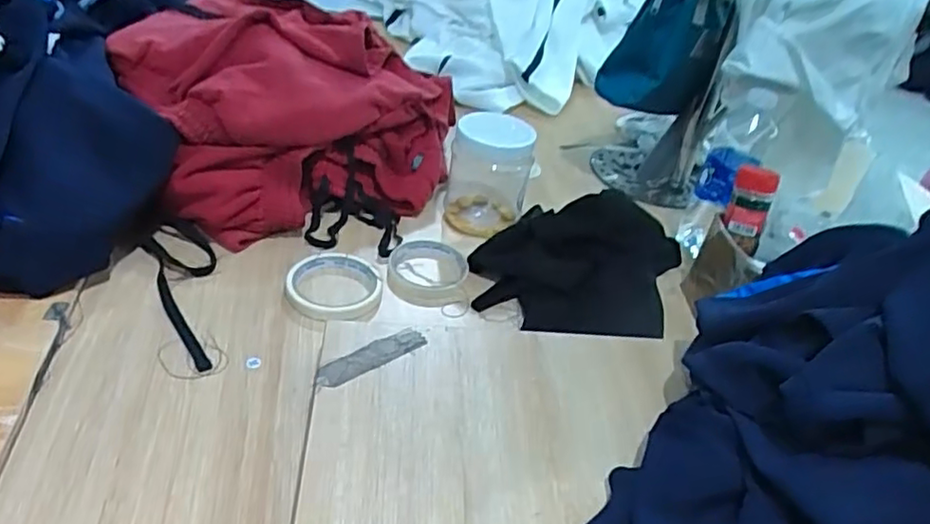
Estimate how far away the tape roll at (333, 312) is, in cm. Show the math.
Opposite edges: (284, 286), (382, 286)
Real size ≈ 10.1 cm
Size in the image = 382 − 284 = 98 px
Focal length ≈ 650 px
Distance from the camera = focal length × real size / size in the image = 650 × 10.1 / 98 = 67.0 cm
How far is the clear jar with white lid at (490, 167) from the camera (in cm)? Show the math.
Opposite edges: (488, 111), (488, 238)
Real size ≈ 15.1 cm
Size in the image = 238 − 111 = 127 px
Distance from the camera = focal length × real size / size in the image = 650 × 15.1 / 127 = 77.3 cm
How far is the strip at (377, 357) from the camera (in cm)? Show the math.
Opposite edges: (315, 384), (420, 332)
Real size ≈ 9.7 cm
Size in the image = √((420 − 315)² + (384 − 332)²) = 117 px
Distance from the camera = focal length × real size / size in the image = 650 × 9.7 / 117 = 53.9 cm
